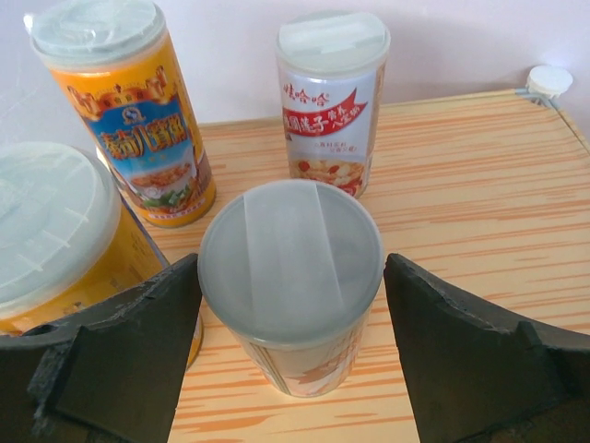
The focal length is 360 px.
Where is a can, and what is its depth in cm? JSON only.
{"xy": [107, 51], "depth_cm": 17.0}
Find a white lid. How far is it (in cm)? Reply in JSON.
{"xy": [60, 205], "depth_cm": 11.4}
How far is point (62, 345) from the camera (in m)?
0.06
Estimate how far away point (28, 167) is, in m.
0.12
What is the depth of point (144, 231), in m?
0.16
